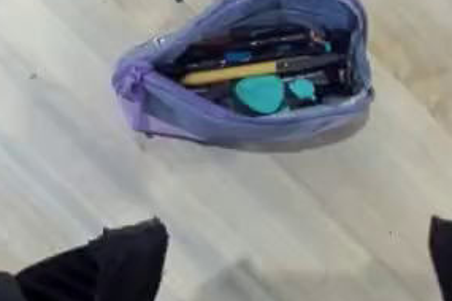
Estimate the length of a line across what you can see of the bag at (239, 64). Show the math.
Actual span ≈ 20.5 cm
Edge pixels: (114, 76), (365, 54)
Span in pixels = √((365 − 114)² + (76 − 54)²) = 252 px
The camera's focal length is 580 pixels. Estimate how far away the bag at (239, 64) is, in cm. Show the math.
Depth = focal length × actual span ÷ span in pixels = 580 × 20.5 ÷ 252 = 47.2 cm
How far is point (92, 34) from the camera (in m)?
0.519
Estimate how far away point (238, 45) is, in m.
0.500
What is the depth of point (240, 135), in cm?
50.1
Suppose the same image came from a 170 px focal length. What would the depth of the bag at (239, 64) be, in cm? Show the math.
Depth = focal length × actual span ÷ span in pixels = 170 × 20.5 ÷ 252 = 13.8 cm
